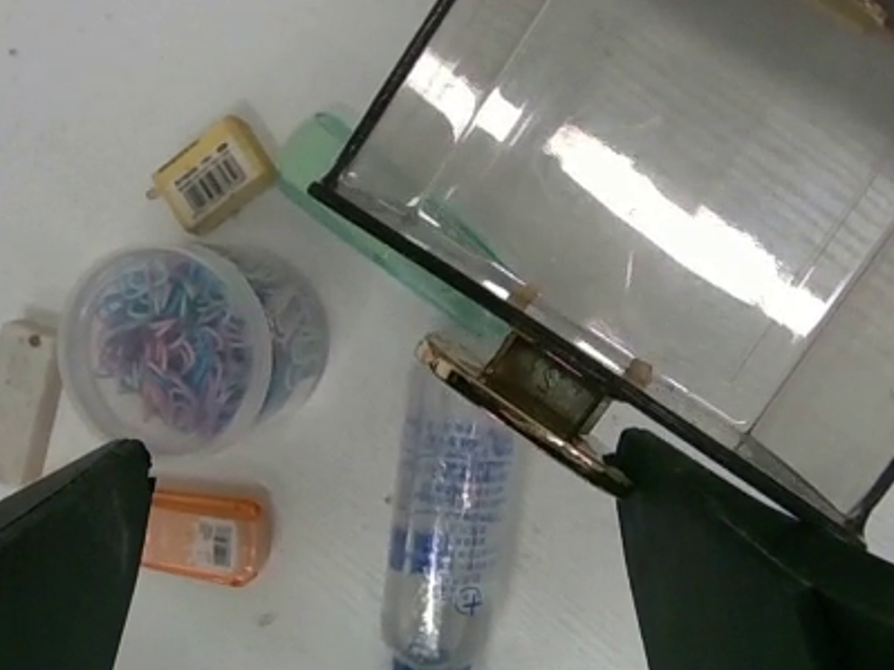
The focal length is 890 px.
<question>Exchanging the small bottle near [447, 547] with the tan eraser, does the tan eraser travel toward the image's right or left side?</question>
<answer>right</answer>
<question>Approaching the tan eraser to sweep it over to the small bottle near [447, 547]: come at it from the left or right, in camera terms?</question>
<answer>left</answer>
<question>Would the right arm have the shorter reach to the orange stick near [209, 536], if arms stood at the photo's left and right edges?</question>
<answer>no</answer>
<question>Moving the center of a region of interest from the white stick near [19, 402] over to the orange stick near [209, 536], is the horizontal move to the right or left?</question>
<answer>right</answer>
